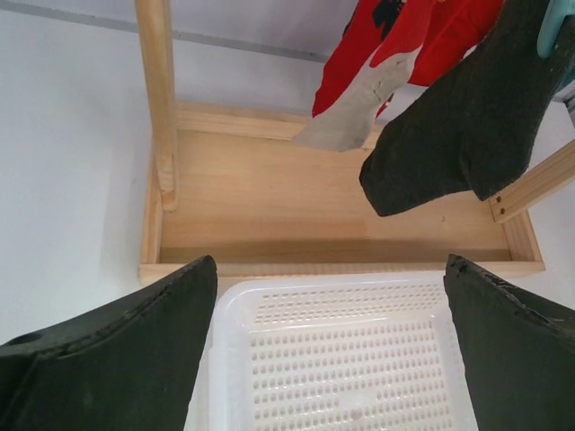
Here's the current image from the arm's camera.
- Should the gripper translate right or left in the image frame to decrease separation from the black sock?
1) right
2) left
- 1) right
- When the teal clip is moved to the black sock, does it go right or left in the photo?
1) left
2) right
- 1) left
- Regarding the picture, is the teal clip down or up from the black sock?
1) up
2) down
- 1) up
